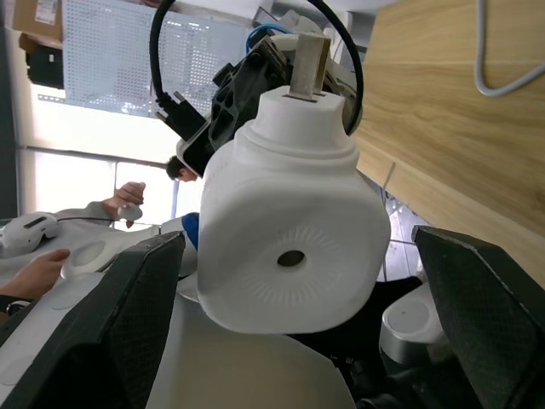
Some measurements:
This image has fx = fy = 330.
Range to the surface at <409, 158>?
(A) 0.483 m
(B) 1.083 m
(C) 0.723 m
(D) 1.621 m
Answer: (A)
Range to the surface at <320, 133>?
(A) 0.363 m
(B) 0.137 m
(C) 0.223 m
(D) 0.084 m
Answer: (D)
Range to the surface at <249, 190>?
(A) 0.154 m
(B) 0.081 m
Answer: (B)
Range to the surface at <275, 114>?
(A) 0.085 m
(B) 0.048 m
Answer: (A)
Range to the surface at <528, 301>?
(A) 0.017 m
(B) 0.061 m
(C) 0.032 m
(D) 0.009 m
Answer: (B)
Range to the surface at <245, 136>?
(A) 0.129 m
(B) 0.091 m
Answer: (B)
